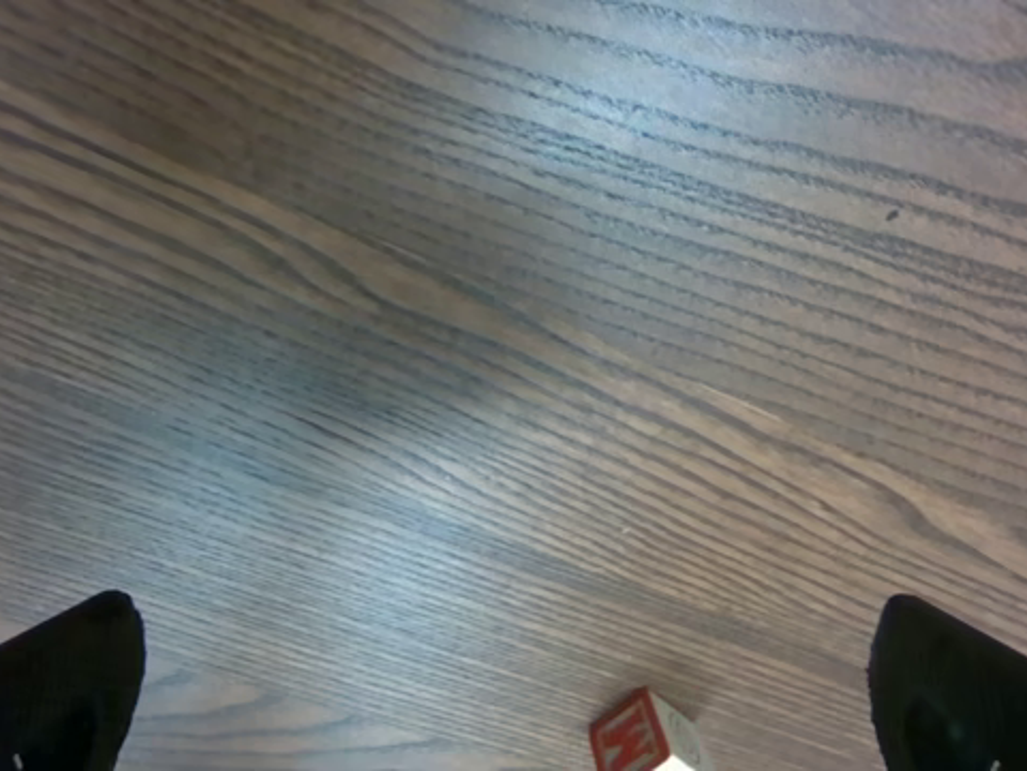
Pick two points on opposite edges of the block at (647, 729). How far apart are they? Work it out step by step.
Physical span ≈ 3.8 cm
Endpoints: (591, 729), (694, 729)
Apparent span = 694 − 591 = 103 px
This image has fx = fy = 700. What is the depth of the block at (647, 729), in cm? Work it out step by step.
Depth = focal length × physical span ÷ apparent span = 700 × 3.8 ÷ 103 = 25.8 cm
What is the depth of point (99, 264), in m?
0.178
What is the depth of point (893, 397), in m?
0.214
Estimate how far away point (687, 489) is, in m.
0.222
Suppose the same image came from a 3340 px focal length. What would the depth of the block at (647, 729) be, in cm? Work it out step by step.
Depth = focal length × physical span ÷ apparent span = 3340 × 3.8 ÷ 103 = 123.2 cm
